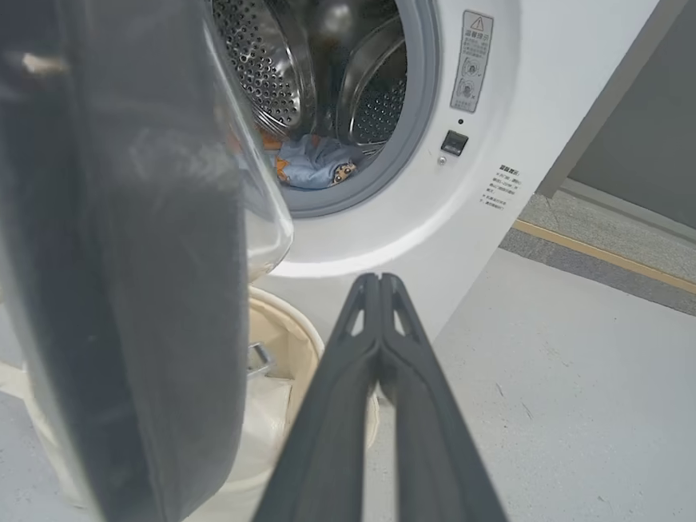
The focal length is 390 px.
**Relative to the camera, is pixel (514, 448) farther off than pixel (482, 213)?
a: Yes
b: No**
a

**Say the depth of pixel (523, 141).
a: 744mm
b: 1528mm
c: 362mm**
c

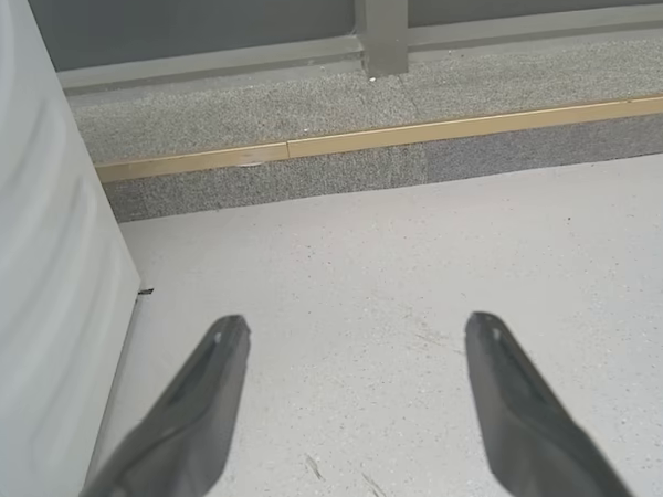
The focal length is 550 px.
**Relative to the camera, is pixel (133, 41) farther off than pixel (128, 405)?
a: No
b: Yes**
b

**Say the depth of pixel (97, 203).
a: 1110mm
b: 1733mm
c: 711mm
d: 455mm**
c

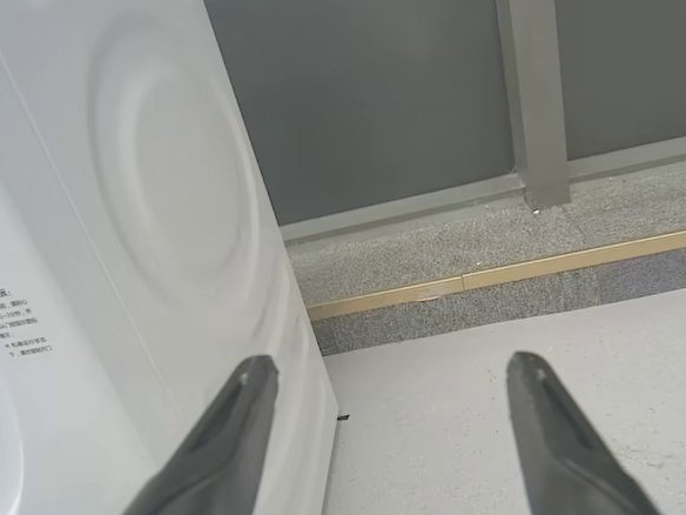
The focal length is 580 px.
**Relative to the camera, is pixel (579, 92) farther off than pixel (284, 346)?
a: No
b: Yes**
b

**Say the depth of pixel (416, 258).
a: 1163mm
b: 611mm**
a

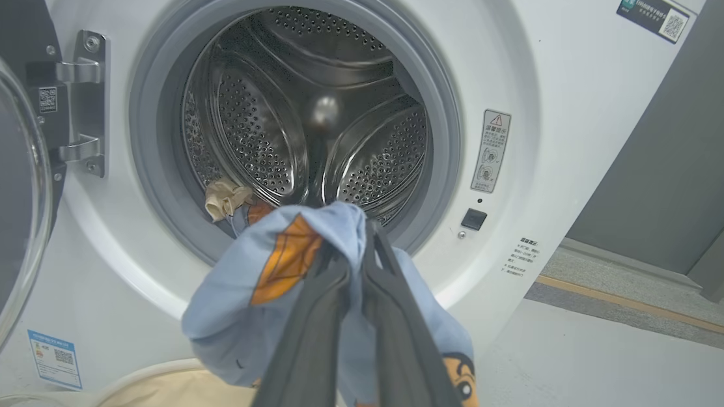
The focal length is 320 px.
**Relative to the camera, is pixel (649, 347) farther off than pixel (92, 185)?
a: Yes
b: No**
a

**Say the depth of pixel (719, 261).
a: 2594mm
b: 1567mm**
b

